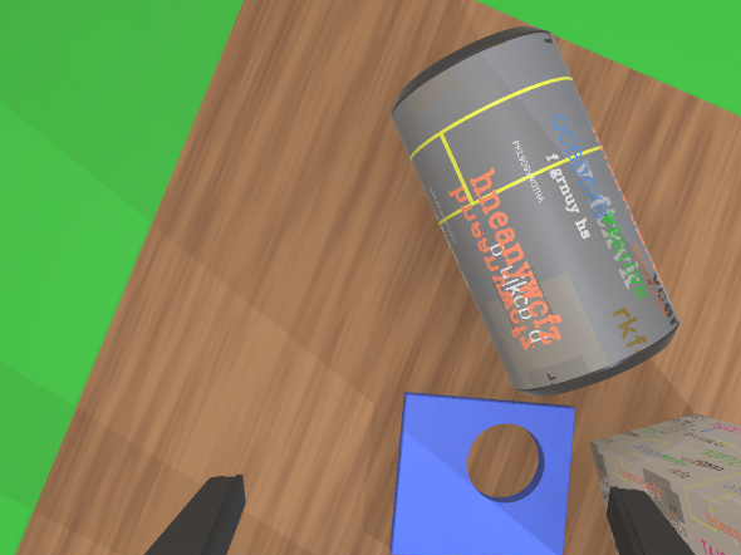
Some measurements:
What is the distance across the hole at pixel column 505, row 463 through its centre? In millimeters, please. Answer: About 33 mm
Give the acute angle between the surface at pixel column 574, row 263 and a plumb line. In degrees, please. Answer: About 84 degrees
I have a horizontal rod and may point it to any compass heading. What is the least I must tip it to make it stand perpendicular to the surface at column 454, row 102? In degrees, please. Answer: About 57 degrees
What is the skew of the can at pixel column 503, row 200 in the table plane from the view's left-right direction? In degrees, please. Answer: About 66 degrees
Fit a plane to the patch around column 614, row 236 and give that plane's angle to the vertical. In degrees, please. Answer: About 66 degrees
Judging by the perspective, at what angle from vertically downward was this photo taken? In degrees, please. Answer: About 4 degrees
